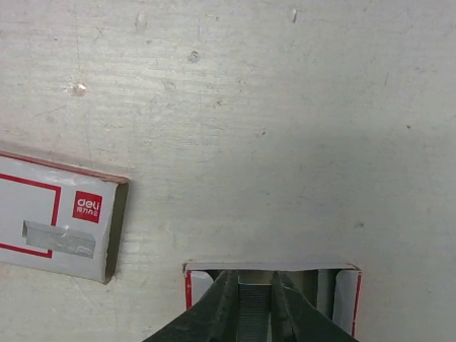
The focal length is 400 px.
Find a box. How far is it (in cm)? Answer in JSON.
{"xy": [13, 209], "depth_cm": 13.7}
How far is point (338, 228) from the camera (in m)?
0.156
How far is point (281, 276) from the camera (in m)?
0.138
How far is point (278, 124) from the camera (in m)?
0.146
